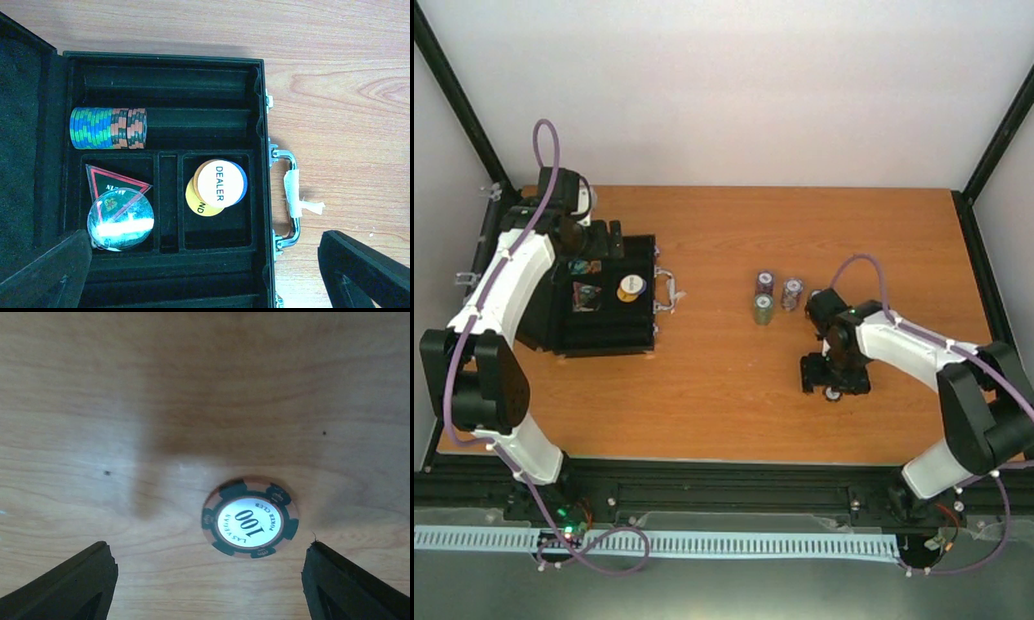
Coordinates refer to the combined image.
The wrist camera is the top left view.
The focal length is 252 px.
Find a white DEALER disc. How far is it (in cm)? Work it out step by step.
Position in the image: (220, 181)
Opposite edges: (220, 160), (220, 207)
Size in pixels = 207 - 160 = 47 px
Actual size: about 4.7 cm
Depth = focal length * actual size / size in pixels = 252 * 4.7 / 47 = 25.2 cm
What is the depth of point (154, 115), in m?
0.259
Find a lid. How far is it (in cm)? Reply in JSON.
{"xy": [25, 128], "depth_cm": 21.3}
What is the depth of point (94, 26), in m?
0.278
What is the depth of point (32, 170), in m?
0.216
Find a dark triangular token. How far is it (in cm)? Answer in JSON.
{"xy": [115, 181], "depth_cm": 25.0}
